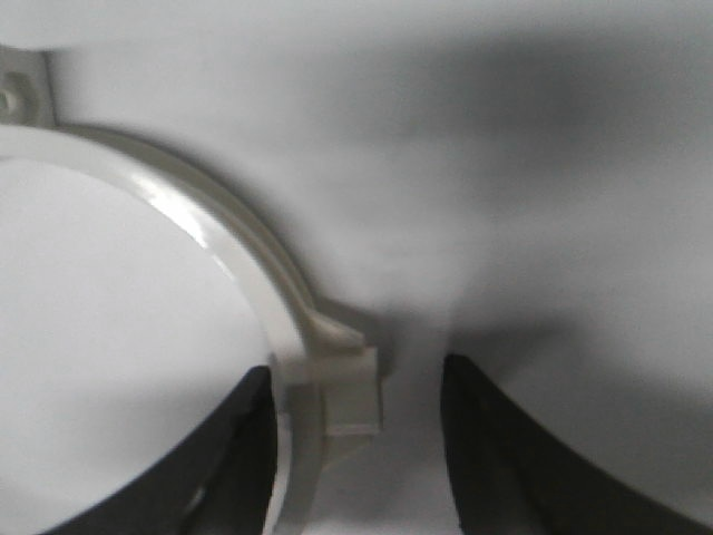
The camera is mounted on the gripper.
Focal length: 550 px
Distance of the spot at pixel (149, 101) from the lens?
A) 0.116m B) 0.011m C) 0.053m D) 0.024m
A)

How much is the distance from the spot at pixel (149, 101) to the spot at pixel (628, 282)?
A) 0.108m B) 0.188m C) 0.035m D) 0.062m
A)

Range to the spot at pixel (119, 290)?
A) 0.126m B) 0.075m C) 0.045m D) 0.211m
A)

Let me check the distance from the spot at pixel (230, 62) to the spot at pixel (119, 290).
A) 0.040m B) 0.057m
B)

